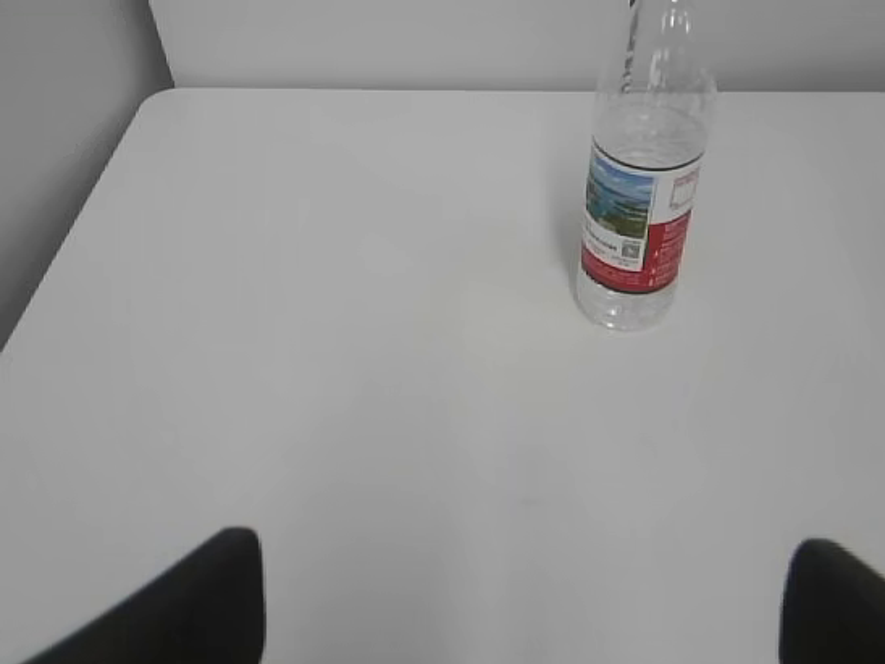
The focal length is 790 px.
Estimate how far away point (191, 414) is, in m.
0.448
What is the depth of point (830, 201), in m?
0.599
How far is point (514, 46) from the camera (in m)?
0.723
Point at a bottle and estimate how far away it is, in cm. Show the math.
Position in the image: (654, 96)
Edge pixels: (591, 152), (699, 174)
Size in the image = sqrt((699 - 591)^2 + (174 - 152)^2) = 110 px
True size: about 5.8 cm
Distance from the camera = focal length * true size / size in the image = 790 * 5.8 / 110 = 41.7 cm
